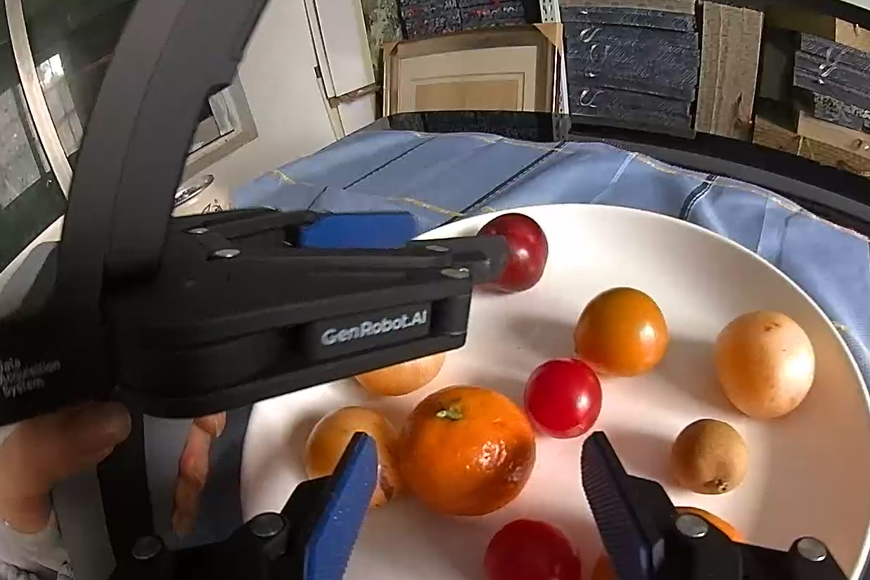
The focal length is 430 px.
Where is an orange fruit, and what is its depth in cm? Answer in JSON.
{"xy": [467, 443], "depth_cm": 13.0}
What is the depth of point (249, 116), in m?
1.094
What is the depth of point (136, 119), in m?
0.052
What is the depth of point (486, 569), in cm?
11.8
